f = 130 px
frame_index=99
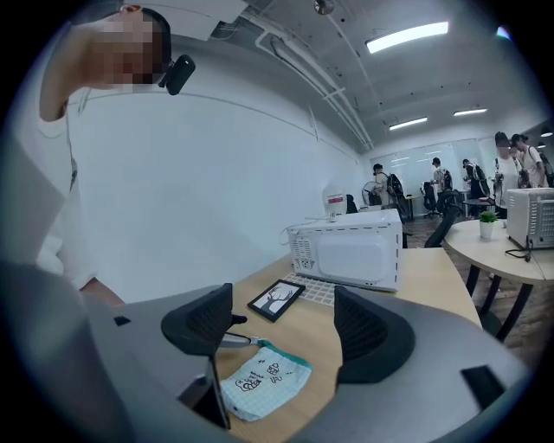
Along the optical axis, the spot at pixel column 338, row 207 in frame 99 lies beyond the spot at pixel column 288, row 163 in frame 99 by 0.36 meters.
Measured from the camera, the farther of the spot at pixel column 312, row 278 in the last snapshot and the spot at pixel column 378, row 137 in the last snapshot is the spot at pixel column 378, row 137 in the last snapshot.
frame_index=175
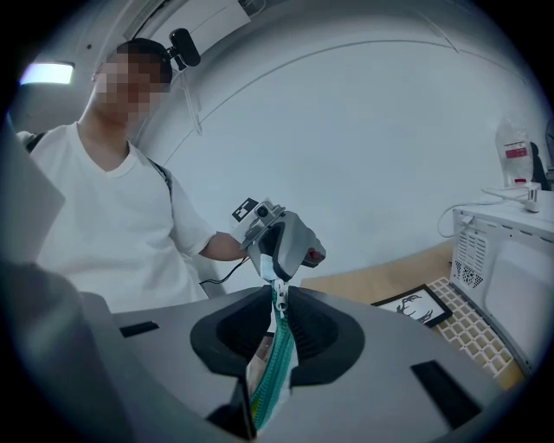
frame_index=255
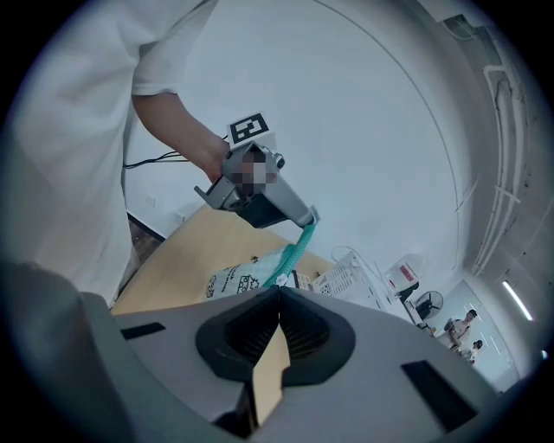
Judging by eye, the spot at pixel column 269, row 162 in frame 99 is 1.17 meters from the camera.
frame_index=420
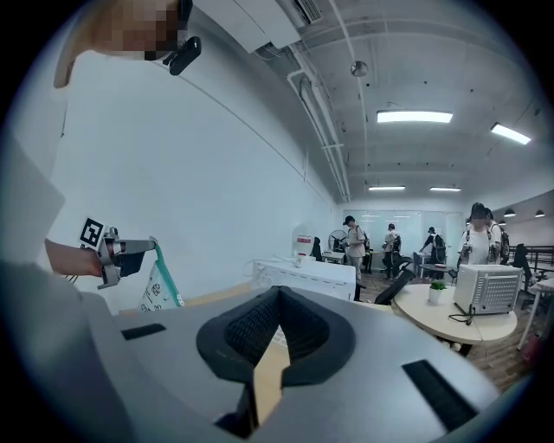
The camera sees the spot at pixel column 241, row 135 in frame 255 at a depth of 0.16 meters.
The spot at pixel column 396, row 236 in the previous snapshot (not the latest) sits 1.00 meters from the camera.
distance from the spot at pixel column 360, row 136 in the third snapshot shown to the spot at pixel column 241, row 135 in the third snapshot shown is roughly 0.80 meters
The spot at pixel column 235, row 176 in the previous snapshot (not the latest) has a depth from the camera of 0.16 meters.
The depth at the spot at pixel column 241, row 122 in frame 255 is 0.16 meters.
